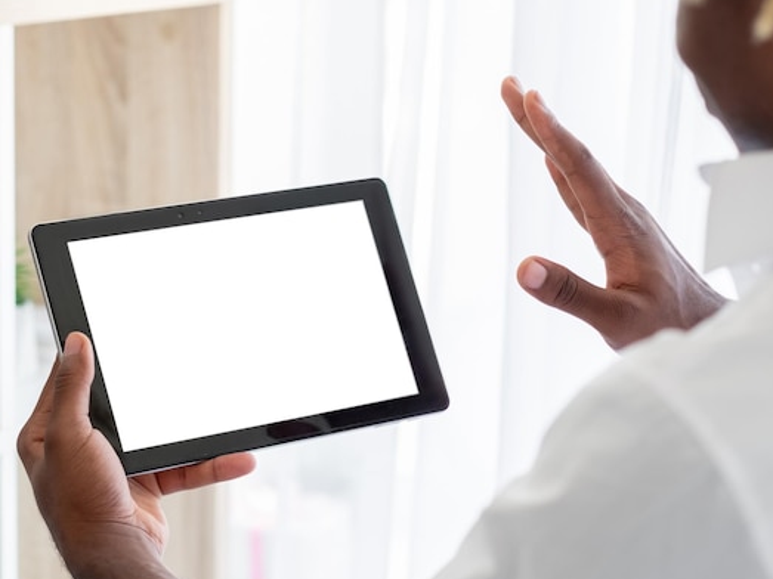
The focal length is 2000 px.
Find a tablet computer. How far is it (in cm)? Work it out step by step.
Position in the image: (243, 321)
Opposite edges: (50, 315), (426, 324)
Size in pixels = √((426 - 50)² + (324 - 315)²) = 376 px
Real size ≈ 24.8 cm
Distance from the camera = focal length × real size / size in pixels = 2000 × 24.8 / 376 = 131.9 cm
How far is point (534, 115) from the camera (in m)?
1.295
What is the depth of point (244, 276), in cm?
133.7
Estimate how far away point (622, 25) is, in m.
1.715
